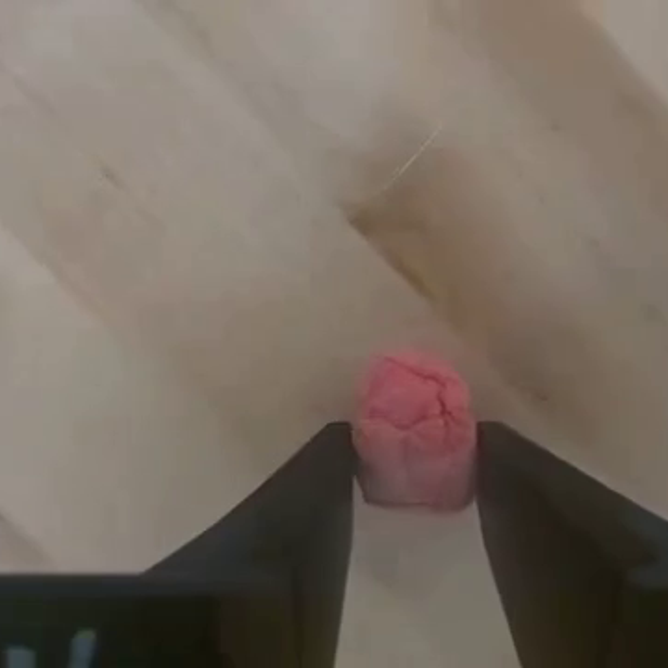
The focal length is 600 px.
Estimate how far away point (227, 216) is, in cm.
10.7
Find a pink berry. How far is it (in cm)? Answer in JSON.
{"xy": [414, 431], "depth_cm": 9.8}
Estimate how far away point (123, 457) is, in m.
0.118
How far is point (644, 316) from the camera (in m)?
0.104
